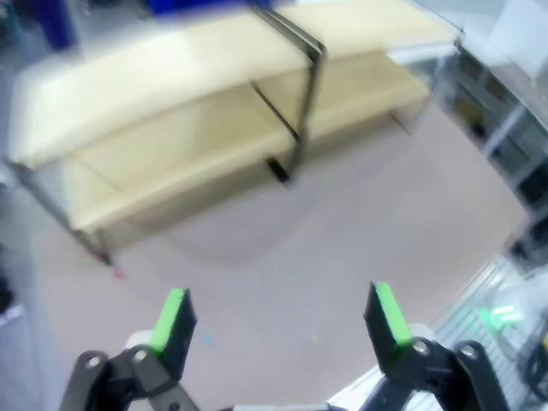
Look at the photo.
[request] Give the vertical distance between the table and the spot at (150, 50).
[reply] It's 332 millimetres up.
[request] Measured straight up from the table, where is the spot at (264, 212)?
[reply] It's 0 millimetres up.
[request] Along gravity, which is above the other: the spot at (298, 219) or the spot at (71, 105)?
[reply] It's the spot at (71, 105).
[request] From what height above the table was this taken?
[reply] It's 577 millimetres up.
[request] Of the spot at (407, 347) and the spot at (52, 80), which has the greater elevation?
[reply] The spot at (407, 347) is higher.
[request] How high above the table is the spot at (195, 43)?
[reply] It's 333 millimetres up.
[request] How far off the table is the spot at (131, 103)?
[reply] Its height is 333 millimetres.
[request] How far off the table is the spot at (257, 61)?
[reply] Its height is 335 millimetres.
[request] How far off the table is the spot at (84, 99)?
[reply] It's 332 millimetres up.
